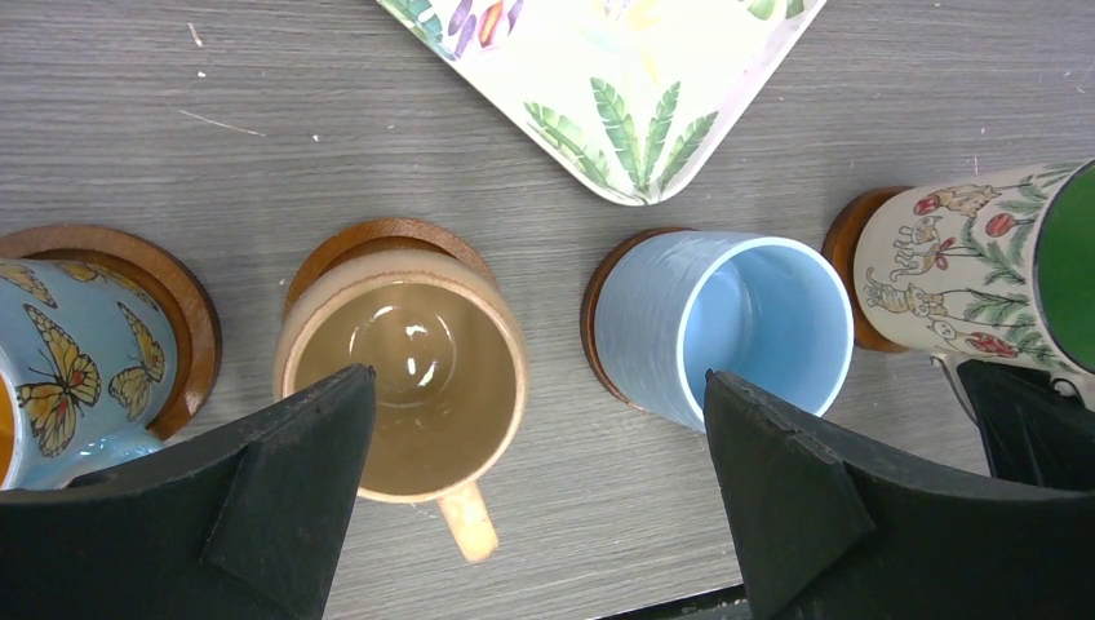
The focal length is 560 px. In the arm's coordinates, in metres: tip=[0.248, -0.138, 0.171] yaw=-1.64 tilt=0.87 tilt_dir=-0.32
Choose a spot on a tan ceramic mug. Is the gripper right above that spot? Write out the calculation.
Tan ceramic mug: pixel (397, 309)
Going straight down, the gripper lands at: (488, 352)
Offset right in the image ≈ -0.033 m
Offset up in the image ≈ 0.015 m
Image right, in the arm's axes = (cos(yaw), sin(yaw)) = (cos(-1.64), sin(-1.64)) = (-0.069, -0.998)
Image up, in the arm's axes = (-sin(yaw), cos(yaw)) = (0.998, -0.069)
Move = offset right * image right + offset up * image up = -0.033 * (-0.069, -0.998) + 0.015 * (0.998, -0.069) = (0.017, 0.032) m
Goal = tip + move = (0.248, -0.138) + (0.017, 0.032) = (0.265, -0.106) m
Distance to move = sqrt(0.017^2 + 0.032^2) = 0.036 m
Lined up (within 0.02 m)? 0.036 >= 0.02, so no
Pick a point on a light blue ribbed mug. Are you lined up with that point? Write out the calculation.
Light blue ribbed mug: pixel (766, 284)
Going straight down, the gripper lands at: (488, 352)
Offset right in the image ≈ 0.153 m
Offset up in the image ≈ 0.027 m
Image right, in the arm's axes = (cos(yaw), sin(yaw)) = (cos(-1.64), sin(-1.64)) = (-0.069, -0.998)
Image up, in the arm's axes = (-sin(yaw), cos(yaw)) = (0.998, -0.069)
Move = offset right * image right + offset up * image up = 0.153 * (-0.069, -0.998) + 0.027 * (0.998, -0.069) = (0.016, -0.155) m
Goal = tip + move = (0.248, -0.138) + (0.016, -0.155) = (0.264, -0.293) m
Distance to move = sqrt(0.016^2 + (-0.155)^2) = 0.156 m
Lined up (within 0.02 m)? 0.156 >= 0.02, so no
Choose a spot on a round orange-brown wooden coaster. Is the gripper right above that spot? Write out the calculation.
Round orange-brown wooden coaster: pixel (101, 246)
Going straight down, the gripper lands at: (488, 352)
Offset right in the image ≈ -0.160 m
Offset up in the image ≈ 0.044 m
Image right, in the arm's axes = (cos(yaw), sin(yaw)) = (cos(-1.64), sin(-1.64)) = (-0.069, -0.998)
Image up, in the arm's axes = (-sin(yaw), cos(yaw)) = (0.998, -0.069)
Move = offset right * image right + offset up * image up = -0.160 * (-0.069, -0.998) + 0.044 * (0.998, -0.069) = (0.055, 0.157) m
Goal = tip + move = (0.248, -0.138) + (0.055, 0.157) = (0.303, 0.019) m
Distance to move = sqrt(0.055^2 + 0.157^2) = 0.166 m
Lined up (within 0.02 m)? 0.166 >= 0.02, so no
